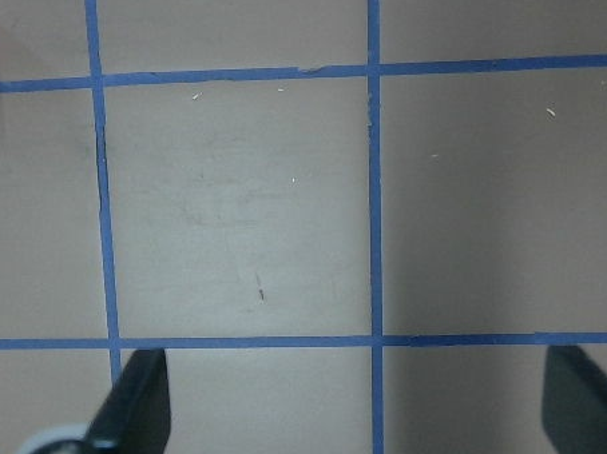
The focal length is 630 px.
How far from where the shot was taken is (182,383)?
57.7 cm

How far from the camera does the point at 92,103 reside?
0.54 metres

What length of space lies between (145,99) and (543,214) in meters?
0.35

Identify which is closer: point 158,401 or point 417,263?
point 158,401

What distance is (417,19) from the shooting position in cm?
51.1

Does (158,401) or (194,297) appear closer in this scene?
(158,401)

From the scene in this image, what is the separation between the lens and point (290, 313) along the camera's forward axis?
1.835ft

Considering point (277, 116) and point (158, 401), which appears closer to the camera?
point (158, 401)

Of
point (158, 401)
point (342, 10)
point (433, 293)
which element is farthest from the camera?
point (433, 293)

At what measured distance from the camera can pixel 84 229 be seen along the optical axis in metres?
0.56

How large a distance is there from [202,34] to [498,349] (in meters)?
0.37

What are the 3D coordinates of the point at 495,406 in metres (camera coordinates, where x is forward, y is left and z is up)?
(0.560, -0.171, -0.160)

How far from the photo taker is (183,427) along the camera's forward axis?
584 mm

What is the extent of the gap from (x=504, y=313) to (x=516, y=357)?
42mm

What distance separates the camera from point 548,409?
14.3 centimetres

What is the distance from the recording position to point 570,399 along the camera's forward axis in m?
0.13

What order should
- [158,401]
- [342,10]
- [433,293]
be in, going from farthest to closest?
[433,293] → [342,10] → [158,401]

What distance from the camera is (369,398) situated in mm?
567

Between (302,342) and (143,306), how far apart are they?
0.482ft

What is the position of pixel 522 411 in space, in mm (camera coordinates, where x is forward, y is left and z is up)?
(560, -195, -165)

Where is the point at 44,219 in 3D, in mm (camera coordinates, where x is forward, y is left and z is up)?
(560, 231, 7)

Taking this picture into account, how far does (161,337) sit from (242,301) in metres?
0.08

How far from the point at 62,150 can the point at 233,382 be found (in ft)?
0.84
